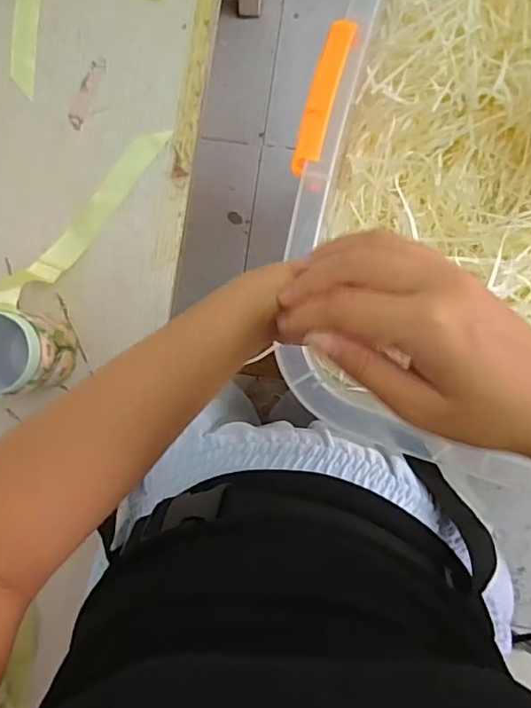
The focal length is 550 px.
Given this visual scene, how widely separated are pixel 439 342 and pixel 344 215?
285mm

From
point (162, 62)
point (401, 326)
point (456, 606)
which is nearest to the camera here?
point (401, 326)

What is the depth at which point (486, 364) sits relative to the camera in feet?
0.717

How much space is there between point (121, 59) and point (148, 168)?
11.5 centimetres

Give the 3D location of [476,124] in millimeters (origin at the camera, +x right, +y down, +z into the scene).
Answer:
(182, -199, 467)

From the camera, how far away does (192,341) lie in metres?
0.268

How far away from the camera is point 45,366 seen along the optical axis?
0.449 m

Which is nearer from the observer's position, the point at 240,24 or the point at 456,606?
the point at 456,606

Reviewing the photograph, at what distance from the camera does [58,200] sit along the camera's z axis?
0.529 metres

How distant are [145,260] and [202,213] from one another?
2.295 feet

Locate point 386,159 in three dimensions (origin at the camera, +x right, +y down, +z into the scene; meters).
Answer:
(0.103, -0.168, 0.464)

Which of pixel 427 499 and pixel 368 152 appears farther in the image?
pixel 368 152

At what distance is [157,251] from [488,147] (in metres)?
0.313

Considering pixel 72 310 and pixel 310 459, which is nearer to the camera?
pixel 310 459

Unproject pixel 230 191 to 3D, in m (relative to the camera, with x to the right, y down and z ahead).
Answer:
(-0.081, -0.377, 1.235)

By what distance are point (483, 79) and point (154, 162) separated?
11.74 inches

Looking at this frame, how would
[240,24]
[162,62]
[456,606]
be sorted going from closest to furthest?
[456,606] → [162,62] → [240,24]

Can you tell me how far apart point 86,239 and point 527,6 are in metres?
0.425

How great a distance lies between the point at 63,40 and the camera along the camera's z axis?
515mm

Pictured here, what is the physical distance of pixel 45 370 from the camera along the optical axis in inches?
17.73

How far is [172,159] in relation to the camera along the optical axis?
0.515 meters

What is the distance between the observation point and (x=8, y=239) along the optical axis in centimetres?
53.1

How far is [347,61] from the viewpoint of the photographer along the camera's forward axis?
40.1 cm
